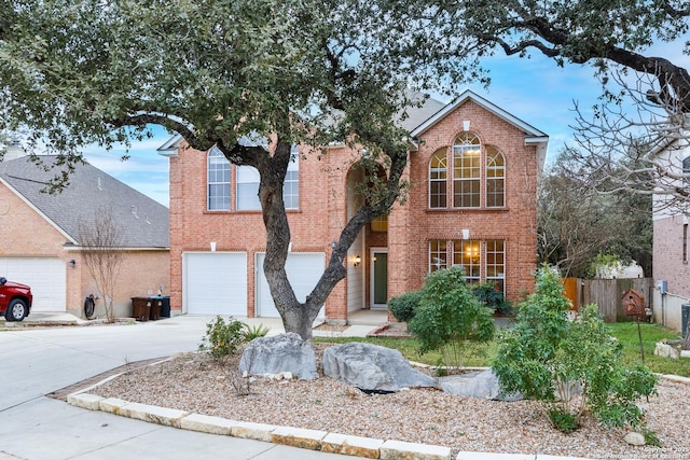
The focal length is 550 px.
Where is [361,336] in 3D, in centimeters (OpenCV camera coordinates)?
(43, 277, 1438)

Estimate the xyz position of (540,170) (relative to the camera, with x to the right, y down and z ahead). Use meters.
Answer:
(6.95, -2.11, 19.67)

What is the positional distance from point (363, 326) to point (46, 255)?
12093 millimetres

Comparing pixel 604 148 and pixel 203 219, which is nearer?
pixel 604 148

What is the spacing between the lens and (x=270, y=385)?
684cm

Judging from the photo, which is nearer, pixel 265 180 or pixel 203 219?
pixel 265 180

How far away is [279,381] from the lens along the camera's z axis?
7.01 metres

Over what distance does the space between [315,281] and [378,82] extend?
31.0 feet

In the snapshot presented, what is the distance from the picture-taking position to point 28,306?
59.1 feet

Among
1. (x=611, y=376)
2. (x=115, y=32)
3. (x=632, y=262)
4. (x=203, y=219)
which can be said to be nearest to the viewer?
(x=611, y=376)

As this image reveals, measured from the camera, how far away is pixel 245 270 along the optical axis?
1808 centimetres

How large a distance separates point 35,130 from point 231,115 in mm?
3687

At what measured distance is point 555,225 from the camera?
68.5 ft

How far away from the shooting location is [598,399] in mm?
4891

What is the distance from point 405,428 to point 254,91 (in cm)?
415

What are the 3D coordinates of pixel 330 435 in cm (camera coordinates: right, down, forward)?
(-13, 190, 512)

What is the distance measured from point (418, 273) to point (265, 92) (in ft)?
37.2

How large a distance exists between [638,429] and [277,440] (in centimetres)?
336

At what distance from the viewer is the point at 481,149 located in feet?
55.6

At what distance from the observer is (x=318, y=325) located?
16.8 meters

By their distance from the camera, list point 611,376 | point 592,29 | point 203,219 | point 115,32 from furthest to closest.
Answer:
point 203,219 > point 592,29 > point 115,32 > point 611,376

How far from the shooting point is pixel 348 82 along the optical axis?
8.95m
